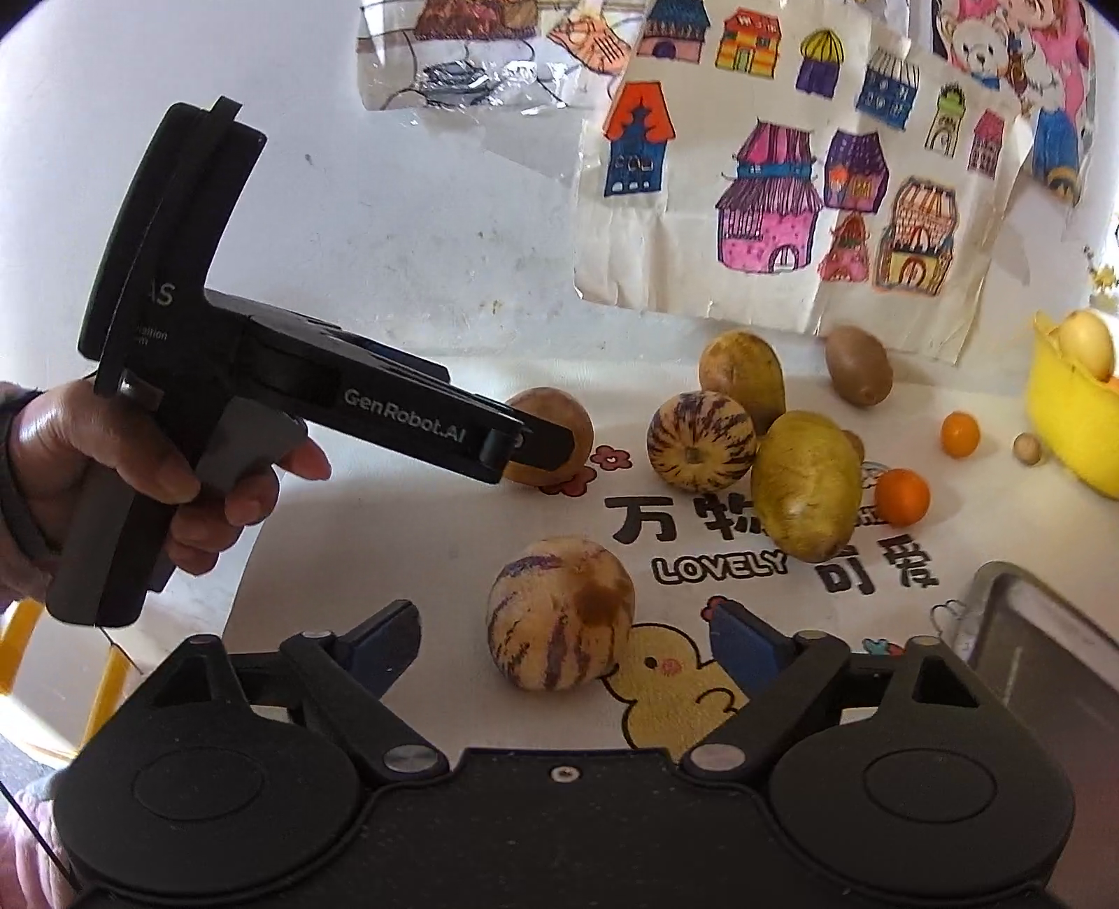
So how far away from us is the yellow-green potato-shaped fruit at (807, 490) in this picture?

20.5 centimetres.

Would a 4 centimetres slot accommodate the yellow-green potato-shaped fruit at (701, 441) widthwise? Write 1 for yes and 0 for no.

0

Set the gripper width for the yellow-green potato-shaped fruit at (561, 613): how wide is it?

4.6 centimetres.

